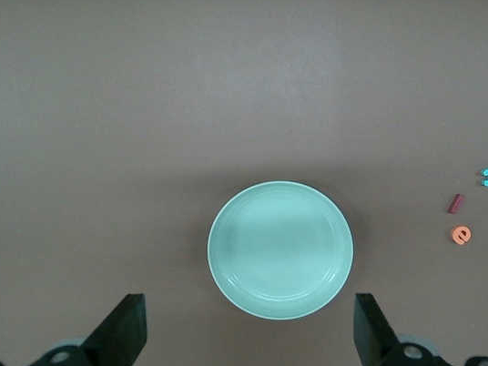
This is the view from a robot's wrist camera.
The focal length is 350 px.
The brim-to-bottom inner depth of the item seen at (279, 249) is 2.0 cm.
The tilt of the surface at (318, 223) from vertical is 82°.
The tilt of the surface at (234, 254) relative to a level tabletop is 14°.
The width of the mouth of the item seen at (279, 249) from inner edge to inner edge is 18.5 cm.
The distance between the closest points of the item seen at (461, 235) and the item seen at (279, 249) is 14.4 cm.
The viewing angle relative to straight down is 11°.
